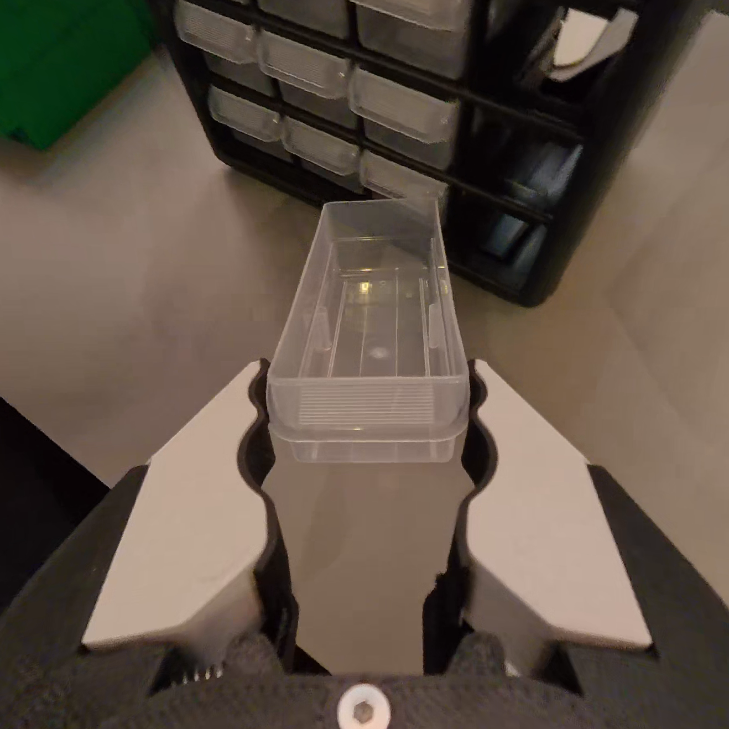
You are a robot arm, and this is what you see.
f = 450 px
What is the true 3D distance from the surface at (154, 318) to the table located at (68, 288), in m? 0.072
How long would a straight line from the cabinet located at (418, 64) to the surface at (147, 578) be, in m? 0.227
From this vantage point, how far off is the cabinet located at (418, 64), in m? 0.211
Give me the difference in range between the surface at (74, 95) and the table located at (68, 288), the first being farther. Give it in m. 0.065
